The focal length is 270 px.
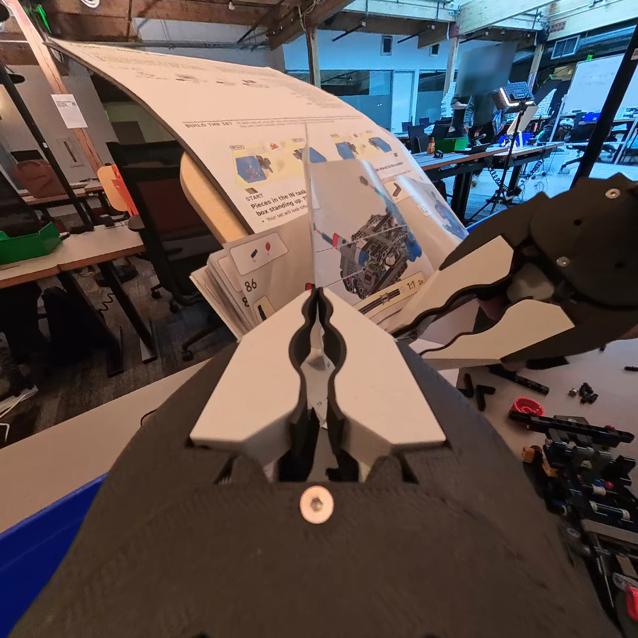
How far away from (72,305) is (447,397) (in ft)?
6.750

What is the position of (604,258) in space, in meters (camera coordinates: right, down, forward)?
(0.153, -0.032, 0.143)

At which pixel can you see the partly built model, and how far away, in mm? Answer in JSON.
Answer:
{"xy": [586, 483], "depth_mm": 234}

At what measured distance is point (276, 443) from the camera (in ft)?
0.226

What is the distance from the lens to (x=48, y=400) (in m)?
1.431

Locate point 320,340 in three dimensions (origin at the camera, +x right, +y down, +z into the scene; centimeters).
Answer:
(0.1, 1.5, 18.2)

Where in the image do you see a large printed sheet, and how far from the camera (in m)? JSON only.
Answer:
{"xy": [224, 114], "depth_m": 0.238}

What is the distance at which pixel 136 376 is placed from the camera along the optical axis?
59.76 inches

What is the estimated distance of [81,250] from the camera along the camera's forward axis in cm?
129.7

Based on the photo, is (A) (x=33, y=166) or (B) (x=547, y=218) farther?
(A) (x=33, y=166)

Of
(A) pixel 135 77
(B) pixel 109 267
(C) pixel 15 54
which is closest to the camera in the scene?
(A) pixel 135 77

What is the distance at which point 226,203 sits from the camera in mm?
195

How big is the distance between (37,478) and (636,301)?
0.582 m

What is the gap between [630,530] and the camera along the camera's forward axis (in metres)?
0.203

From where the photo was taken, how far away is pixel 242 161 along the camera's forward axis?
21.6cm

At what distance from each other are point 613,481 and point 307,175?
0.358 meters

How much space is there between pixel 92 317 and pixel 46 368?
1.559 ft

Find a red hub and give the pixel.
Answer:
(526, 407)

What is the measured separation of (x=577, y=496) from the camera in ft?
0.716
